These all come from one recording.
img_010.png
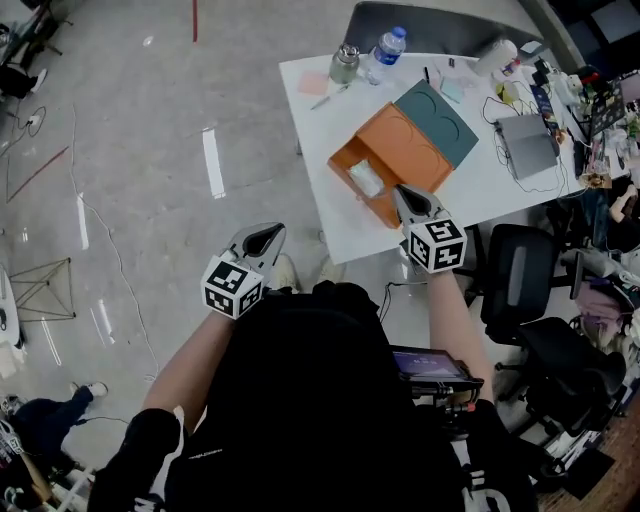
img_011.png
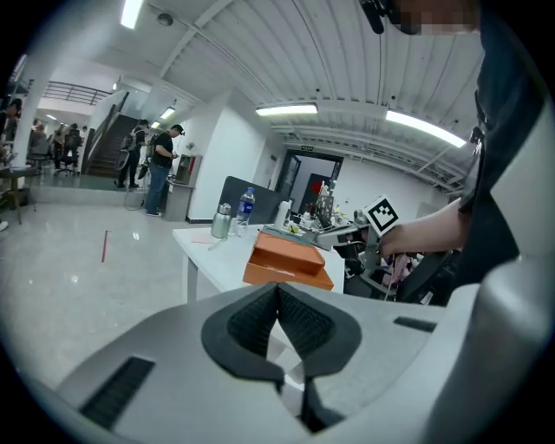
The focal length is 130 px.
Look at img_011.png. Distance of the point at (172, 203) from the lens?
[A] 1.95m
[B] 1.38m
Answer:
A
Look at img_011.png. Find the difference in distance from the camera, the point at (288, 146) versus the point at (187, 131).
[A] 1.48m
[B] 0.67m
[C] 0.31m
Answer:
A
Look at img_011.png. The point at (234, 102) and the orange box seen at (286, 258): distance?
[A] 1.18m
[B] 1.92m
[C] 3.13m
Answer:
C
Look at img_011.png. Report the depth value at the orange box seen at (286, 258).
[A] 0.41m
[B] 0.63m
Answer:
A
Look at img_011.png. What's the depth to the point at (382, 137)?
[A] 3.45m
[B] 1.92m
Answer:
B
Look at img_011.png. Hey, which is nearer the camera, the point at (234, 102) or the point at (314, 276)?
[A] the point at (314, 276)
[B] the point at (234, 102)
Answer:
A
